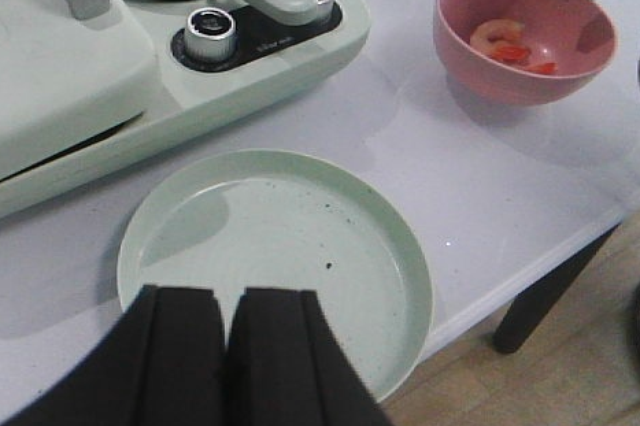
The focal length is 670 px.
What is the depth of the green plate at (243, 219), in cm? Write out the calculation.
True span ≈ 18.4 cm
Edges: (141, 204), (431, 308)
Span in pixels = sqrt((431 - 141)^2 + (308 - 204)^2) = 308 px
Distance = focal length * true span / span in pixels = 670 * 18.4 / 308 = 40.0 cm
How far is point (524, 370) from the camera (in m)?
1.273
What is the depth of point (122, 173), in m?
0.454
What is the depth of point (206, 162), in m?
0.439
